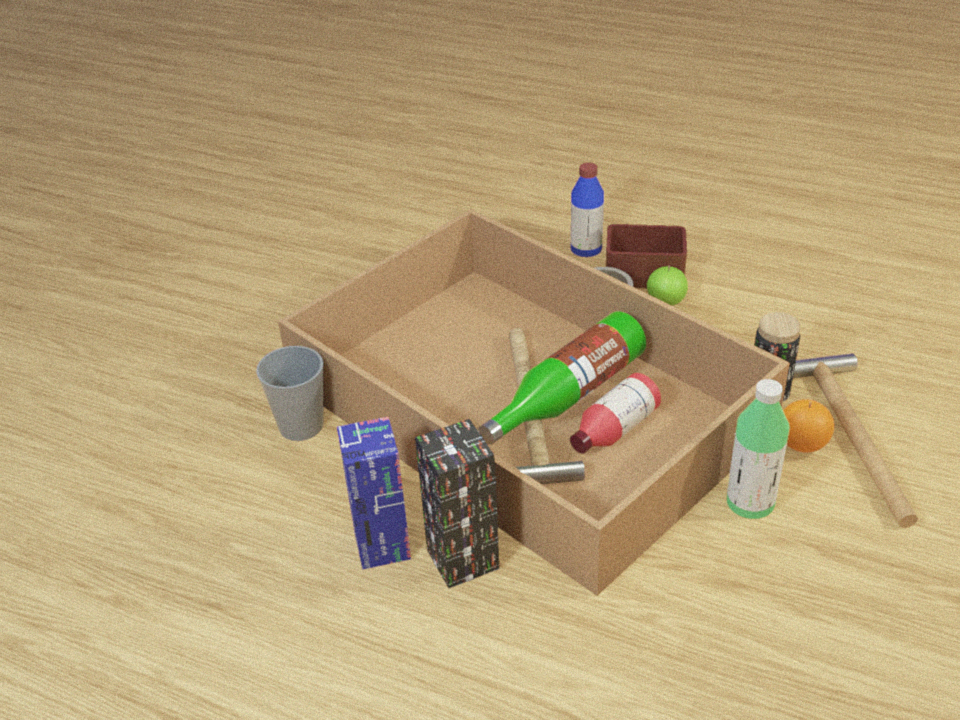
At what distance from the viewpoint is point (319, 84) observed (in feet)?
8.15

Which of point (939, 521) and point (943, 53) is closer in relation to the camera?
point (939, 521)

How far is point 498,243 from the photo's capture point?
5.933 feet

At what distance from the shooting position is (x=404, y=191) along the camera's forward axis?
6.935 ft

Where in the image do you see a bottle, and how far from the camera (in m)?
[587, 213], 1.864 m

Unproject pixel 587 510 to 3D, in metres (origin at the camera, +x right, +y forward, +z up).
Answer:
(0.141, 1.465, -0.198)

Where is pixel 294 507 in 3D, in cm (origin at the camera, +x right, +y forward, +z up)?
(-24.9, 149.5, -19.8)

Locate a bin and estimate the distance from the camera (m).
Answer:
(645,244), 1.886 m

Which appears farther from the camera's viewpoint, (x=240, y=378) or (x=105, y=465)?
(x=240, y=378)

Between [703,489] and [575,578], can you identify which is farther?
[703,489]

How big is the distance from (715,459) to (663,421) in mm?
152

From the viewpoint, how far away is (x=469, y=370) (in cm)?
169.5

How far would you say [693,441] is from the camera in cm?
139.0

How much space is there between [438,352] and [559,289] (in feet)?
0.71

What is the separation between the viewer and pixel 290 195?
2119mm

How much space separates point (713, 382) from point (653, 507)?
1.009ft

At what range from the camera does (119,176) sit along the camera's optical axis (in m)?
2.20

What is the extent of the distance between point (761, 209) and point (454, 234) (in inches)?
23.21

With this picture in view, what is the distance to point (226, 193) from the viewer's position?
7.003 feet
